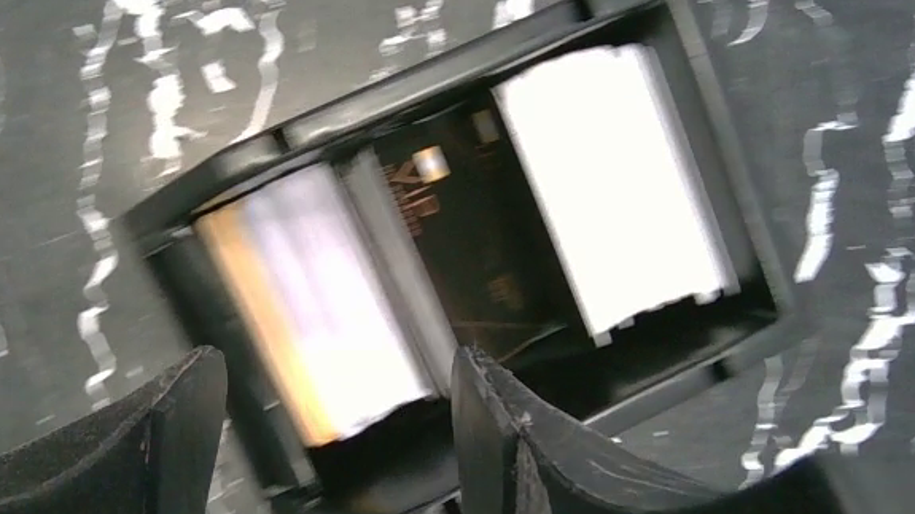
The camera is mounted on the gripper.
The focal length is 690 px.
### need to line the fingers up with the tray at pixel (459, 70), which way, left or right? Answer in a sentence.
For alignment with the tray at pixel (459, 70), the direction of travel is right.

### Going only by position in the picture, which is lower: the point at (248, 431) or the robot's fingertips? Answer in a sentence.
In the picture, the point at (248, 431) appears lower than the robot's fingertips.

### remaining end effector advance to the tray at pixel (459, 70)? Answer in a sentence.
Moving straight along its axis, the tool tip reaches the level of the tray at pixel (459, 70) after 78 mm.

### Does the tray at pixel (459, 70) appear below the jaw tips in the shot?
No.

